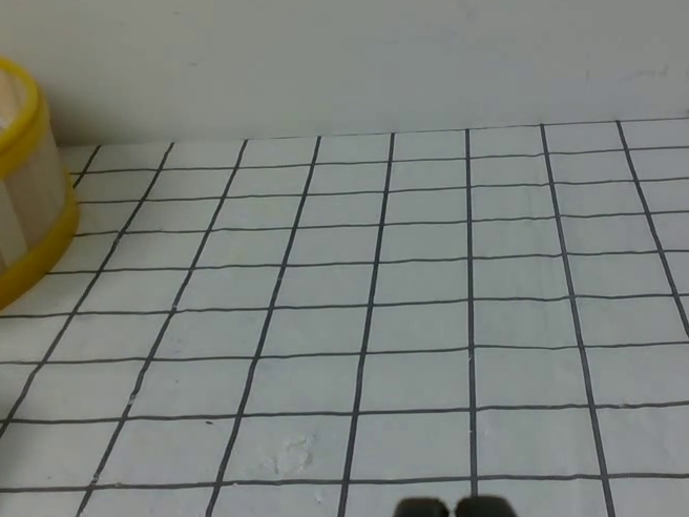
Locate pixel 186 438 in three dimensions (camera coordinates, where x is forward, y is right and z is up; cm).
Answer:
(37.7, -6.2, -7.1)

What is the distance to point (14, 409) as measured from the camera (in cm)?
40.6

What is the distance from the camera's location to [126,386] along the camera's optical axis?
1.354 ft

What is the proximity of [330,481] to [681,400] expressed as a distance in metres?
0.141

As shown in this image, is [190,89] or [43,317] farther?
[190,89]

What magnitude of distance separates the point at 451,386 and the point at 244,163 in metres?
0.263

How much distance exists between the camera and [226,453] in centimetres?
36.7

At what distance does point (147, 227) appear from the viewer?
53.9 cm

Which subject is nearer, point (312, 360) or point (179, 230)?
point (312, 360)

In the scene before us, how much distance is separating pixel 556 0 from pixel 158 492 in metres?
0.375

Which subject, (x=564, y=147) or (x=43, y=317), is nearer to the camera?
(x=43, y=317)

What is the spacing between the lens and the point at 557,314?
42.2cm

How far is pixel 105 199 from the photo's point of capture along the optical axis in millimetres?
575

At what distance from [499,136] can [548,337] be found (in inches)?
8.62

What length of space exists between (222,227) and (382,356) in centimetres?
15.8

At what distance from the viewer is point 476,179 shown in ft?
1.804

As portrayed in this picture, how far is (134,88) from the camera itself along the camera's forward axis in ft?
2.058

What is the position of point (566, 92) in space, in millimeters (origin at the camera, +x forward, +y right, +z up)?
(600, 140, 104)

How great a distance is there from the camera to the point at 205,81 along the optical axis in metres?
0.620

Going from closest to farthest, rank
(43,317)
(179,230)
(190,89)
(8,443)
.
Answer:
1. (8,443)
2. (43,317)
3. (179,230)
4. (190,89)

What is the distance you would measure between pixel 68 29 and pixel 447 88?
235 mm

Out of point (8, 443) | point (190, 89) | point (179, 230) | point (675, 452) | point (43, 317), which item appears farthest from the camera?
point (190, 89)

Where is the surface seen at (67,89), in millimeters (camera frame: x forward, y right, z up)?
(633, -175, 106)
